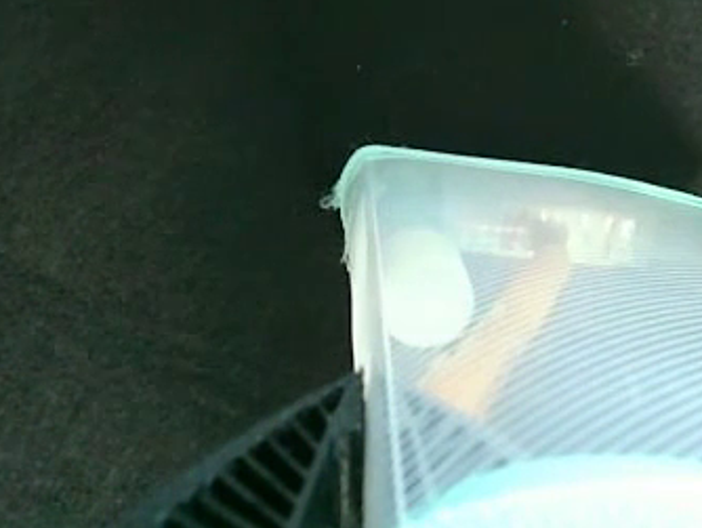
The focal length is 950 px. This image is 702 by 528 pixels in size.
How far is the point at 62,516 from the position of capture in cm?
24.3

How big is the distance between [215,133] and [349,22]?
0.041 meters

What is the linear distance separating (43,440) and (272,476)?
14.6 centimetres

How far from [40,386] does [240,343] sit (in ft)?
0.156

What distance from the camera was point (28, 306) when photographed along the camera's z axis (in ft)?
0.762

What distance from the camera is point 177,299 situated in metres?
0.234

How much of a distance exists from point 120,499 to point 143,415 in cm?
2.2

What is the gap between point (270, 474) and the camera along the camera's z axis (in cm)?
11.1

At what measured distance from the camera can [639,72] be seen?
228 mm

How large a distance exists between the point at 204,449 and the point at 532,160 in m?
0.108

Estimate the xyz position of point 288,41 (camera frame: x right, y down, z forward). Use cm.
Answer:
(-1.4, -5.1, 22.2)

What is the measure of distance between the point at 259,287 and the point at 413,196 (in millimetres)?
46

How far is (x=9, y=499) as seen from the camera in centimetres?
24.2

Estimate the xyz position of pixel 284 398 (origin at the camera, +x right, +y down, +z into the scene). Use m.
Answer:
(-0.016, 0.033, 0.240)

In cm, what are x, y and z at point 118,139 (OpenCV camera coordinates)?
(-5.3, -2.9, 22.5)

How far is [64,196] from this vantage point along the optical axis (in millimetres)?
227

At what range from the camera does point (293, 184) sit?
9.03 inches

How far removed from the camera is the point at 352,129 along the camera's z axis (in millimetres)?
227
